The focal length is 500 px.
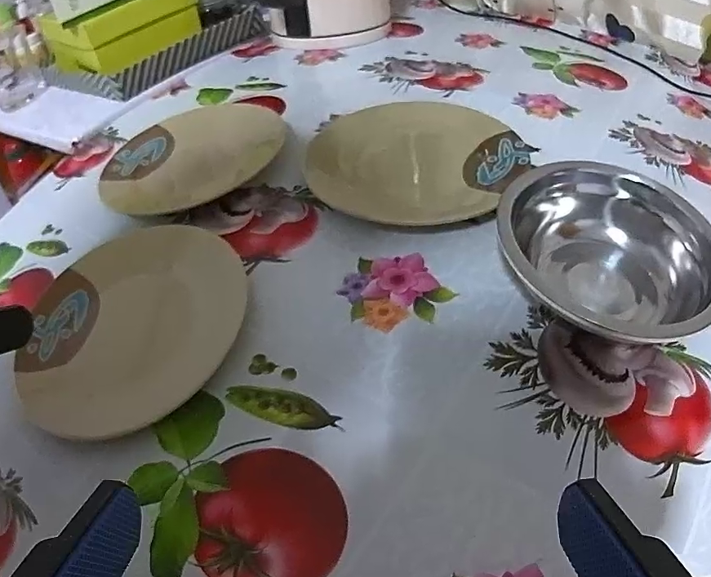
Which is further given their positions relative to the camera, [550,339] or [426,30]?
[426,30]

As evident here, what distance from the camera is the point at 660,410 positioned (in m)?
0.200

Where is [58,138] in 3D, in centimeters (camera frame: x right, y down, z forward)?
(-32.6, -17.5, 47.1)

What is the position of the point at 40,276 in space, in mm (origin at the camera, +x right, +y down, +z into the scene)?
(-226, -14, 311)

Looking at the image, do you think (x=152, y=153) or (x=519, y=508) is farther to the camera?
(x=152, y=153)

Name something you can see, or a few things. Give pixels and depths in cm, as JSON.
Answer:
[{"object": "steel bowl", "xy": [614, 258], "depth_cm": 26.4}]

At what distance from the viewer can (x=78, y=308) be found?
0.275 metres

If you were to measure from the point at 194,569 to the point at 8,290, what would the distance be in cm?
26.0

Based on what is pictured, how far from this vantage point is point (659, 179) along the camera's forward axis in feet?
1.049

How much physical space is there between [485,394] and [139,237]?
0.229 metres

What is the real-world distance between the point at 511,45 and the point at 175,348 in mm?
485

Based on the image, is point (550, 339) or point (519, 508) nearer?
point (519, 508)

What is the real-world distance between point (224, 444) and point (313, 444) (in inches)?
1.62

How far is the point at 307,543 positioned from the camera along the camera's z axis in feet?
0.588

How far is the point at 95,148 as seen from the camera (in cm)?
42.4

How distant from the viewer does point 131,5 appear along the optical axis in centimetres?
47.6

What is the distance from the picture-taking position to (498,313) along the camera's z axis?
24.8 centimetres

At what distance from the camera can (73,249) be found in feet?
1.067
